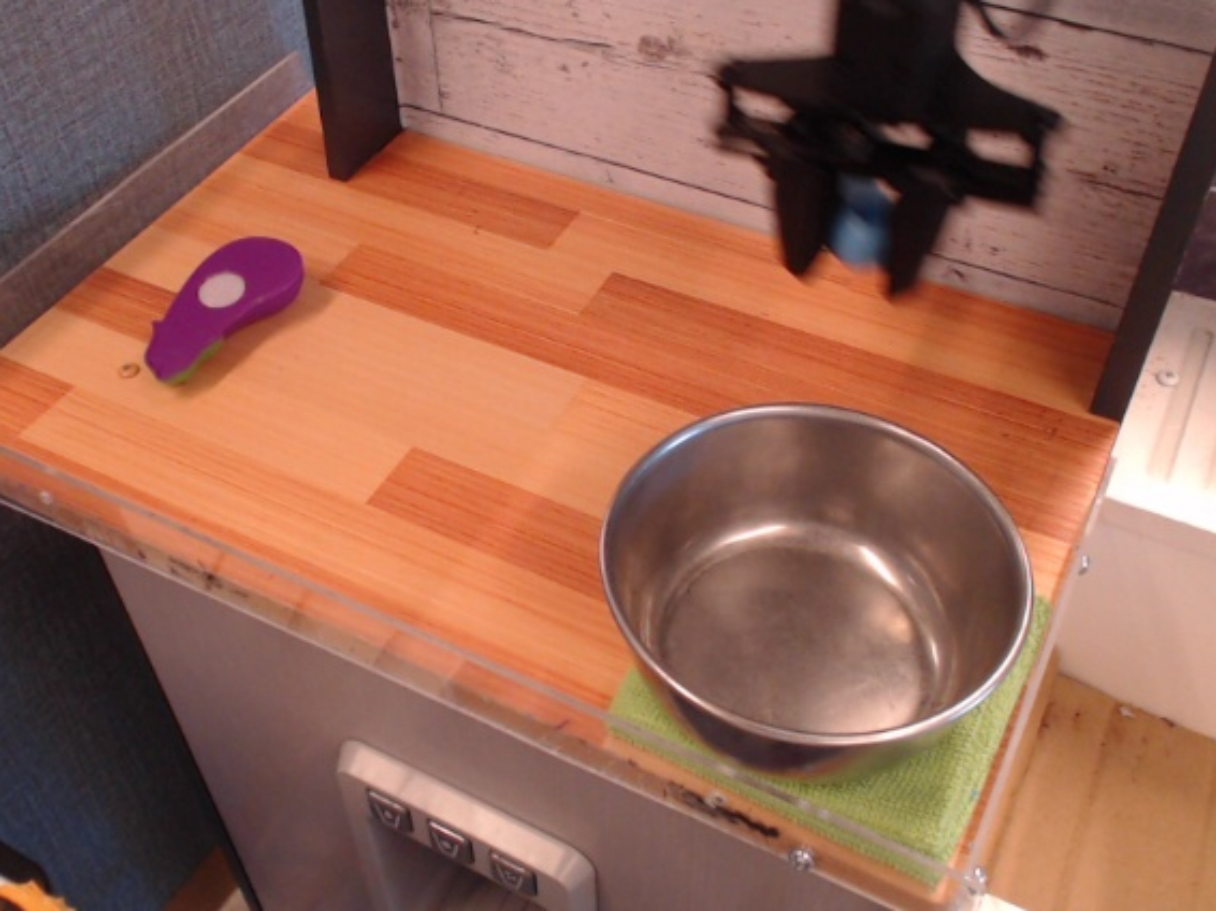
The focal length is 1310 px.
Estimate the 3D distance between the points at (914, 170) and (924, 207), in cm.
1.1
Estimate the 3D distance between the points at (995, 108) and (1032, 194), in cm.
2.8
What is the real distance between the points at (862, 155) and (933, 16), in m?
0.054
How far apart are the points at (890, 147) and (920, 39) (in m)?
0.045
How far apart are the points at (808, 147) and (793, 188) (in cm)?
1.4
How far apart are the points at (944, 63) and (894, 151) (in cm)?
3.0
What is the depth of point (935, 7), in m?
0.353
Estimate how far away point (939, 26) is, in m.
0.367
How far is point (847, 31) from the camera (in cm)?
36.6
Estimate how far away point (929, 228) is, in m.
0.396
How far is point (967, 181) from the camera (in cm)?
39.0
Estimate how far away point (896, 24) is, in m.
0.359
